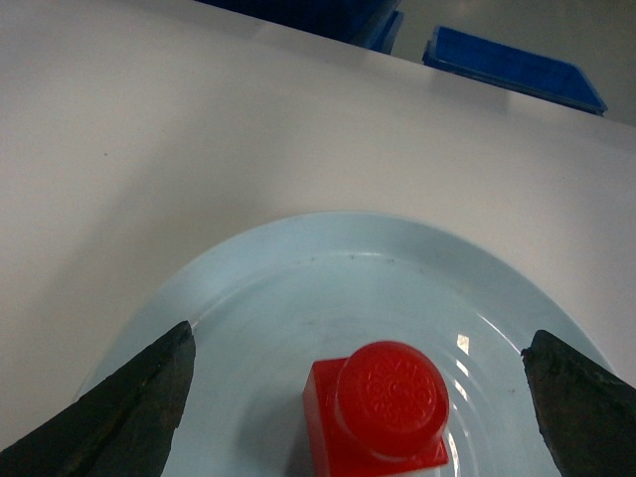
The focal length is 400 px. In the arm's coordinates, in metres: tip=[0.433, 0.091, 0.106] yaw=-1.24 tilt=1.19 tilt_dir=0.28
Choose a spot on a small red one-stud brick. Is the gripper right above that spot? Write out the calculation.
Small red one-stud brick: at (379, 418)
Where the gripper would land: (359, 336)
Gap right in the image ≈ 0.004 m
Gap up in the image ≈ -0.020 m
Image right, in the arm's axes = (cos(yaw), sin(yaw)) = (cos(-1.24), sin(-1.24)) = (0.325, -0.946)
Image up, in the arm's axes = (-sin(yaw), cos(yaw)) = (0.946, 0.325)
Move = gap right × image right + gap up × image up = 0.004 × (0.325, -0.946) + (-0.020) × (0.946, 0.325) = (-0.018, -0.010) m
New position = tip + move = (0.433, 0.091) + (-0.018, -0.010) = (0.415, 0.081) m
Distance to move = √((-0.018)² + (-0.010)²) = 0.021 m
Lined up (within 0.02 m)? 0.021 ≥ 0.02, so no
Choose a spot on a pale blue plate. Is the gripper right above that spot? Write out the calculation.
Pale blue plate: at (298, 289)
Where the gripper would land: (359, 336)
Gap right in the image ≈ -0.014 m
Gap up in the image ≈ 0.043 m
Image right, in the arm's axes = (cos(yaw), sin(yaw)) = (cos(-1.24), sin(-1.24)) = (0.325, -0.946)
Image up, in the arm's axes = (-sin(yaw), cos(yaw)) = (0.946, 0.325)
Move = gap right × image right + gap up × image up = -0.014 × (0.325, -0.946) + 0.043 × (0.946, 0.325) = (0.036, 0.027) m
New position = tip + move = (0.433, 0.091) + (0.036, 0.027) = (0.469, 0.118) m
Distance to move = √(0.036² + 0.027²) = 0.045 m
Lined up (within 0.02 m)? 0.045 ≥ 0.02, so no
